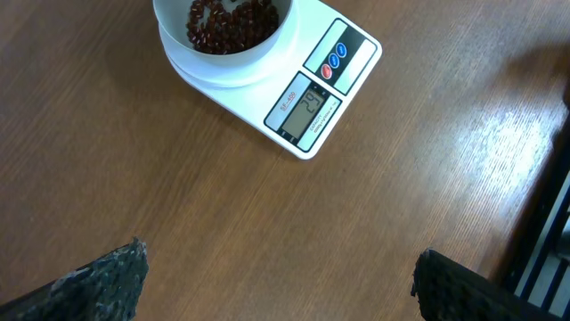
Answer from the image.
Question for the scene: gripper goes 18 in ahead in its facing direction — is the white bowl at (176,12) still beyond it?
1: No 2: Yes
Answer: 1
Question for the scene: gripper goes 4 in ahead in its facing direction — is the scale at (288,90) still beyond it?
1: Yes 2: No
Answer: 1
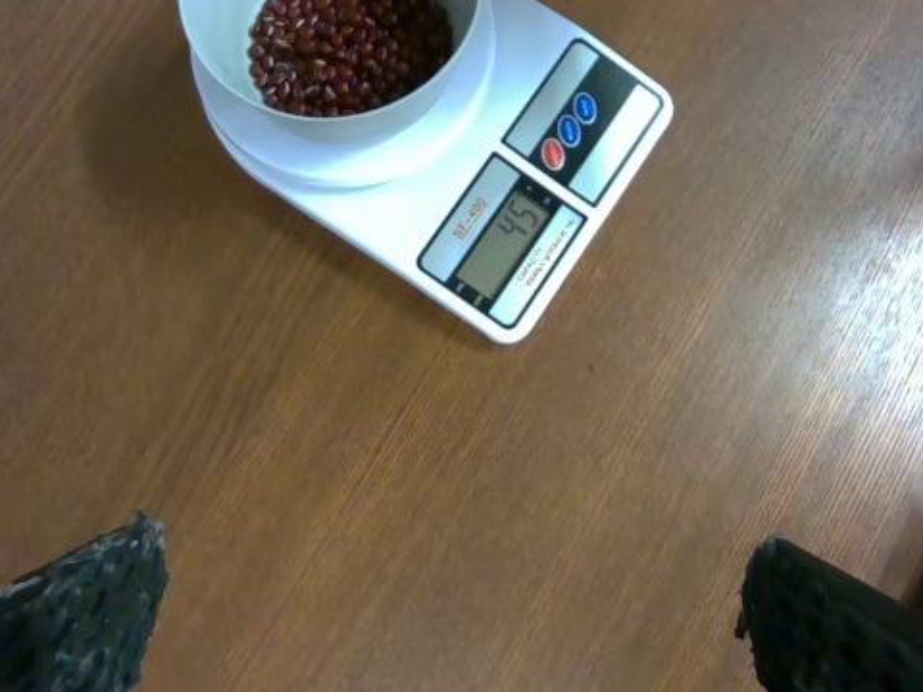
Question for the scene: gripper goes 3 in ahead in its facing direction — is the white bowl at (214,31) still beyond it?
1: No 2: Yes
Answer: 2
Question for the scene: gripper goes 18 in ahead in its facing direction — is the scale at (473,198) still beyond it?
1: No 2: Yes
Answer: 1
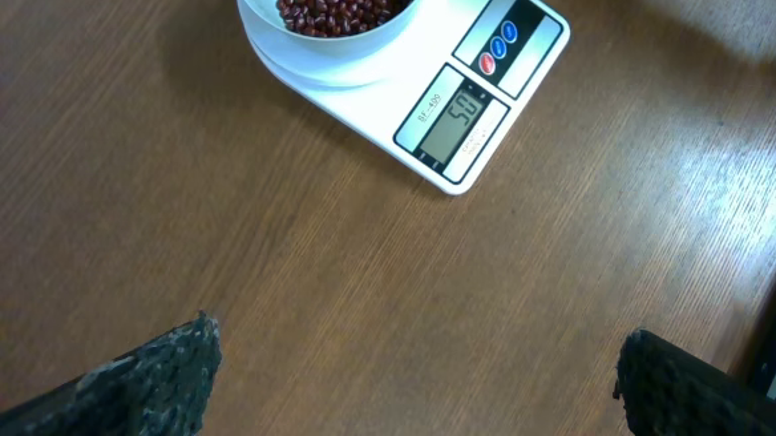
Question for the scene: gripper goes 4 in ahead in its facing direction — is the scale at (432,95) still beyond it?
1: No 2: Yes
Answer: 2
